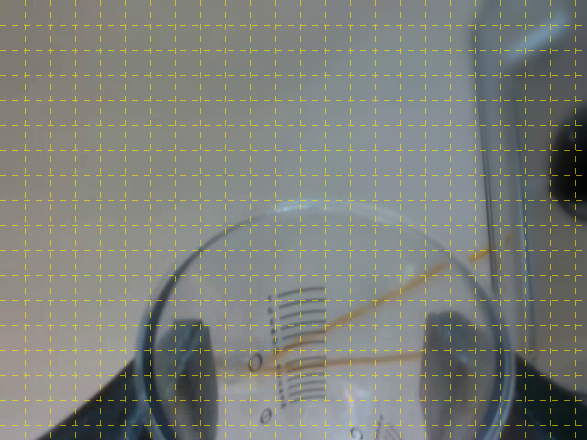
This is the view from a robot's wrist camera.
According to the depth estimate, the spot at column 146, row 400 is 8.3 cm from the camera.
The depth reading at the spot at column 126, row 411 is 8.0 cm.
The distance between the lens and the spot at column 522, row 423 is 7.4 cm.
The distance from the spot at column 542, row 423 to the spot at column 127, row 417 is 5.6 cm.
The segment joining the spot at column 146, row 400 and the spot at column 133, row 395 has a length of 0.3 cm.
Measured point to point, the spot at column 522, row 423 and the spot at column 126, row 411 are 5.5 cm apart.
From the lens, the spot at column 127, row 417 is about 7.8 cm away.
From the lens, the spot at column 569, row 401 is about 7.9 cm away.
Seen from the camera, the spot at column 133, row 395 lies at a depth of 8.4 cm.
